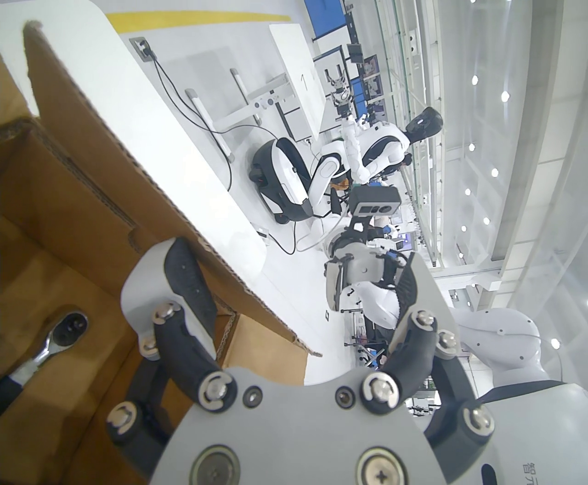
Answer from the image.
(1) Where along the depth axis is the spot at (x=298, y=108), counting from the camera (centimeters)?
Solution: 257.5 centimeters
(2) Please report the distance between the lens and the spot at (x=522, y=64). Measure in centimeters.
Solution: 421.5 centimeters
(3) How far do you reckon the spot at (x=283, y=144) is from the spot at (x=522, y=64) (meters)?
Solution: 6.466 meters
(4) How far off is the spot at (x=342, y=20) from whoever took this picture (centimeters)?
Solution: 503.3 centimeters
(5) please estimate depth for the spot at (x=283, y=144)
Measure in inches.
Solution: 73.1 inches
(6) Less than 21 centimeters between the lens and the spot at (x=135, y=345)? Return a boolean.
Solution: false
